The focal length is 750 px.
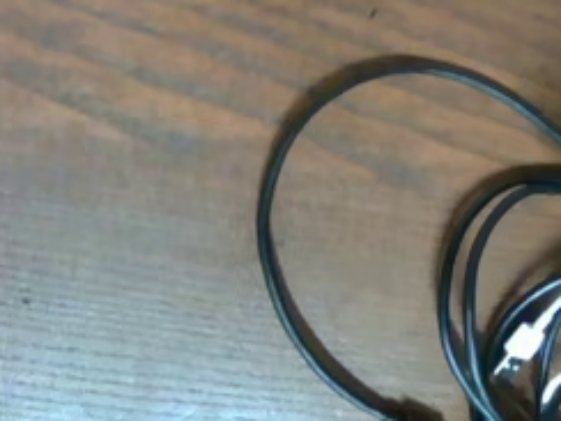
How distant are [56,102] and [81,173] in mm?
25

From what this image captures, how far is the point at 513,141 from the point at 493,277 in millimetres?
56

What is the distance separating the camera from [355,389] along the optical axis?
0.30 metres

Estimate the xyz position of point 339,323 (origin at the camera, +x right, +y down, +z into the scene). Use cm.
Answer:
(2.3, 4.4, 29.3)

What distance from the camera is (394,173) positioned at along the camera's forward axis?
0.29 metres

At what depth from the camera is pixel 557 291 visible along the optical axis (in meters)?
0.30

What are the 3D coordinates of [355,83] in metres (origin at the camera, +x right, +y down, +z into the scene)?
(0.029, -0.047, 0.284)

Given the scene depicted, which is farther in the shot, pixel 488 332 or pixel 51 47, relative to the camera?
pixel 488 332

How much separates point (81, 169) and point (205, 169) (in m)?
0.04

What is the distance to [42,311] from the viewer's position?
0.932 ft

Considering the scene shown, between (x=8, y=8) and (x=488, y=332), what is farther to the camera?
(x=488, y=332)

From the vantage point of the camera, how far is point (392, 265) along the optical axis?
0.961 ft

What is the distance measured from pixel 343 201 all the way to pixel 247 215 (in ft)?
0.12

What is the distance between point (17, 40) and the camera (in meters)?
0.28

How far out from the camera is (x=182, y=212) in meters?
0.28

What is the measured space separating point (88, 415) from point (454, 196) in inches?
6.19

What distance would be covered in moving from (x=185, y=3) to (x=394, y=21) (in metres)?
0.07

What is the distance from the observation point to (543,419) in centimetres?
29.7

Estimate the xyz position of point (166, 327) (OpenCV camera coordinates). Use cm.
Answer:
(-3.9, 4.3, 28.8)

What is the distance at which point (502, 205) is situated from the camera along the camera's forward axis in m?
0.29
